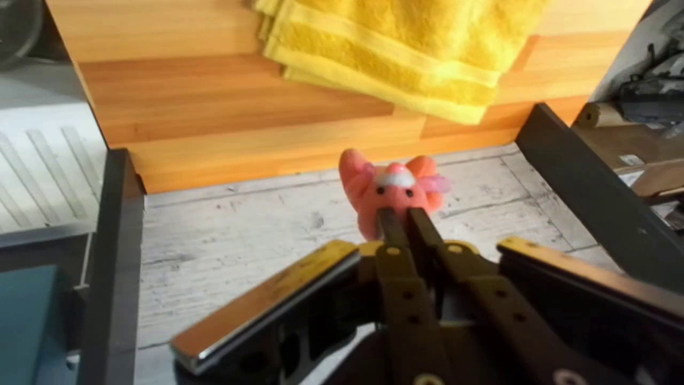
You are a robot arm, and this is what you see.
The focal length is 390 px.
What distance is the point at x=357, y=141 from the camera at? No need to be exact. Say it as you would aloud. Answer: Thirty-one centimetres.
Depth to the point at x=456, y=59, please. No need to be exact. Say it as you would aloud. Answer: Twenty-four centimetres.
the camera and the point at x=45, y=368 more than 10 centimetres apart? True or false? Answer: True.
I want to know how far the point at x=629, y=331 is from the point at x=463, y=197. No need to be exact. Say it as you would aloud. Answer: Twenty-three centimetres.
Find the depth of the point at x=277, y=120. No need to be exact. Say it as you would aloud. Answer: Twenty-eight centimetres.
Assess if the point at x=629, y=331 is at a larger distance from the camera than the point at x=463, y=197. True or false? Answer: False.
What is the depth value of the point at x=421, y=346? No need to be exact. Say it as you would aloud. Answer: Eight centimetres.
